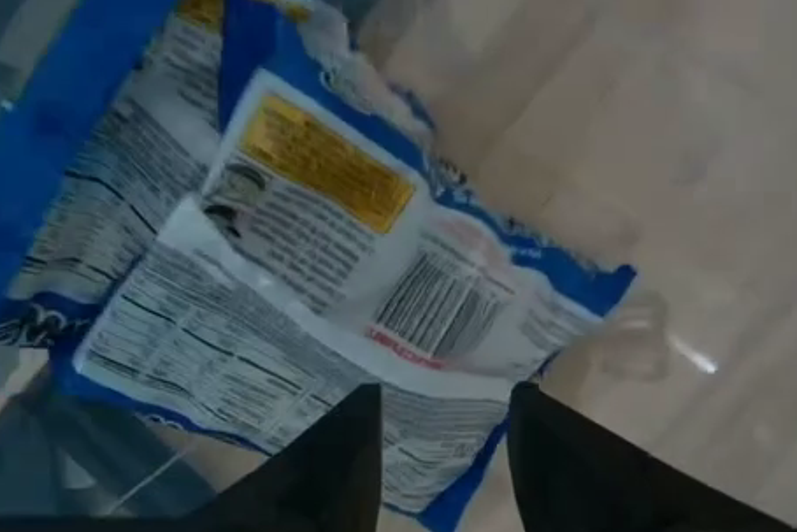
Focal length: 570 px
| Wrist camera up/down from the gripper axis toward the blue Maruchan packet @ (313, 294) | up |
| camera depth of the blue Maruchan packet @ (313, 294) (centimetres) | 12.5 |
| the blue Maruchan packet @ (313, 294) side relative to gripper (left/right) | left |
